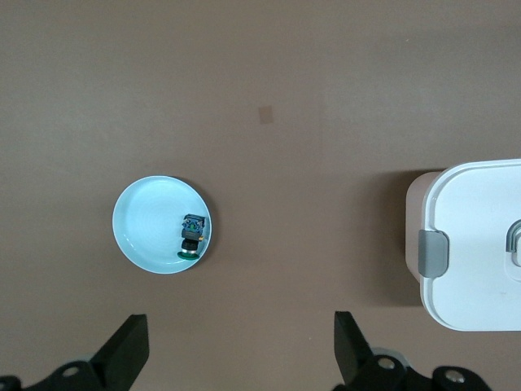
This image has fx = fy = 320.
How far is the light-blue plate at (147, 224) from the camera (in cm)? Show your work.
Real size ~ 18.4 cm
Opposite edges: (112, 225), (211, 225)
Size in pixels = 211 - 112 = 99 px
Depth = focal length * real size / size in pixels = 320 * 18.4 / 99 = 59.5 cm
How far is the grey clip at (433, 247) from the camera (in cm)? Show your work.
Real size ~ 6.6 cm
Opposite edges: (432, 279), (434, 230)
Size in pixels = sqrt((434 - 432)**2 + (279 - 230)**2) = 49 px
Depth = focal length * real size / size in pixels = 320 * 6.6 / 49 = 43.1 cm
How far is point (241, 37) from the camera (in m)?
0.54
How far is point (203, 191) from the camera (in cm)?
58.1
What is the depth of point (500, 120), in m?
0.53
